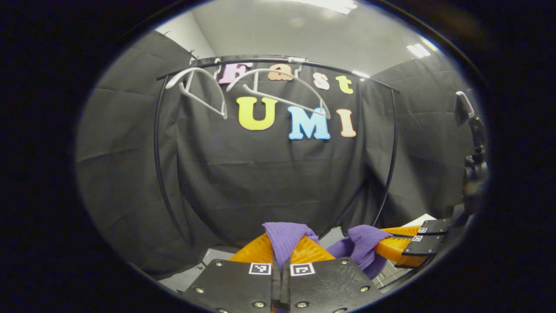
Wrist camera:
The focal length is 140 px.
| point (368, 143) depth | 103.9cm |
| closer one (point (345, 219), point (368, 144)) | point (368, 144) |
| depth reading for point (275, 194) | 103.8cm |
